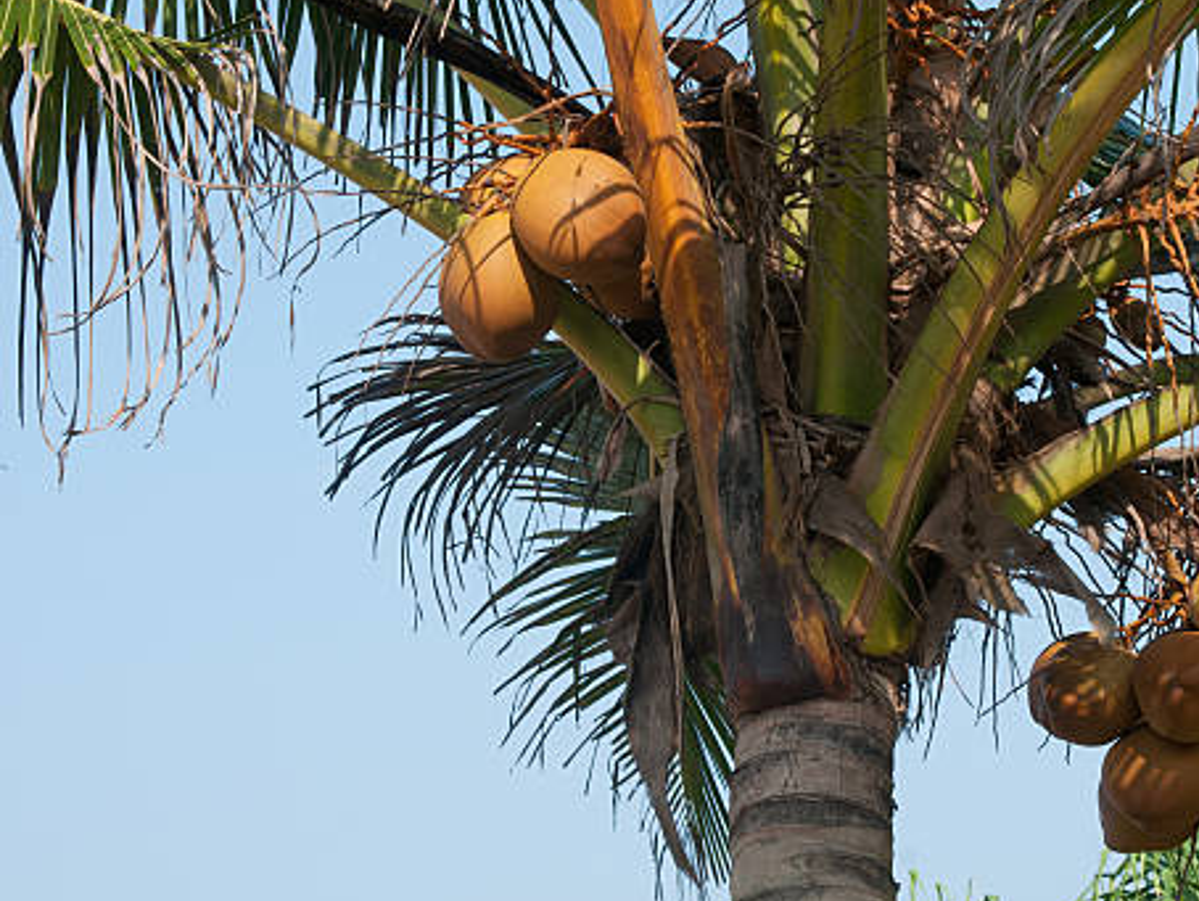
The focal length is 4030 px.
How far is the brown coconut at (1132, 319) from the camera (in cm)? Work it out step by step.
Opposite edges: (1136, 298), (1136, 348)
Actual size ≈ 7.8 cm
Apparent size = 348 - 298 = 50 px
Depth = focal length × actual size / apparent size = 4030 × 7.8 / 50 = 628.7 cm
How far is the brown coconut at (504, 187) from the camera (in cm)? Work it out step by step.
Opposite edges: (463, 211), (541, 155)
Actual size ≈ 12.6 cm
Apparent size = √((541 - 463)² + (211 - 155)²) = 96 px
Depth = focal length × actual size / apparent size = 4030 × 12.6 / 96 = 528.9 cm
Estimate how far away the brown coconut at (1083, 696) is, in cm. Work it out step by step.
Opposite edges: (1082, 632), (1082, 746)
Actual size ≈ 15.9 cm
Apparent size = 746 - 632 = 114 px
Depth = focal length × actual size / apparent size = 4030 × 15.9 / 114 = 562.1 cm
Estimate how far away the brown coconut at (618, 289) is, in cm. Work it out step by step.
Opposite edges: (589, 298), (649, 273)
Actual size ≈ 8.6 cm
Apparent size = √((649 - 589)² + (298 - 273)²) = 65 px
Depth = focal length × actual size / apparent size = 4030 × 8.6 / 65 = 533.2 cm
